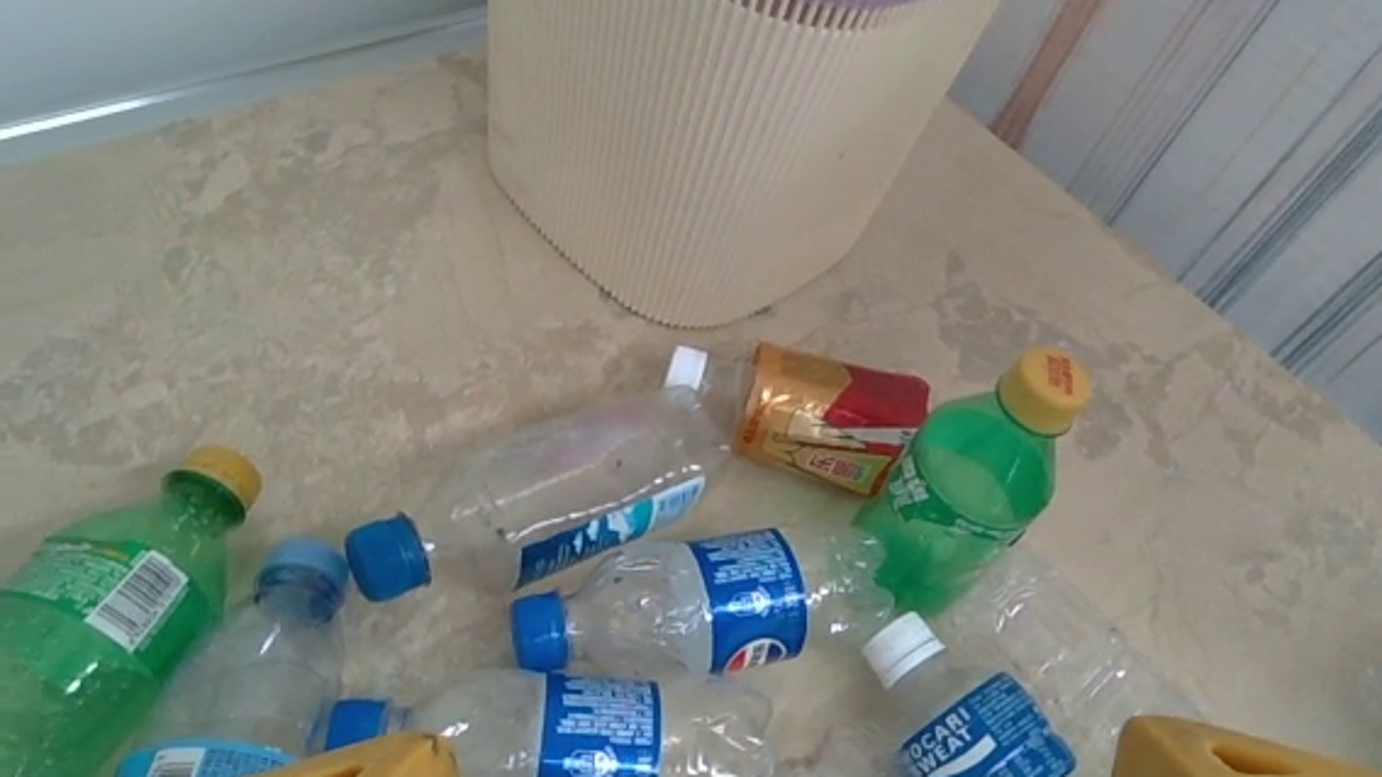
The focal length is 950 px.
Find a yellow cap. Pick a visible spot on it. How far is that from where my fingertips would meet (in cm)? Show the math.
Where the fingertips would meet: pixel (778, 764), depth: about 9.4 cm
Yellow cap: pixel (1046, 390), depth: about 34.7 cm
Ahead = object depth - fingertip depth = 34.7 - 9.4 = 25.3 cm
Right of the fingertips: about 10.0 cm
Down from the fingertips: about -4.4 cm
Straight-line distance = sqrt(ahead^2 + right^2 + down^2) = sqrt(25.3^2 + 10.0^2 + (-4.4)^2) = 27.6 cm
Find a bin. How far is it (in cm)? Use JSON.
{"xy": [734, 105], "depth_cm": 40.9}
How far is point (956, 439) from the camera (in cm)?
38.2
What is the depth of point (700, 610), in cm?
37.5
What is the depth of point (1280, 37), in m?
0.656
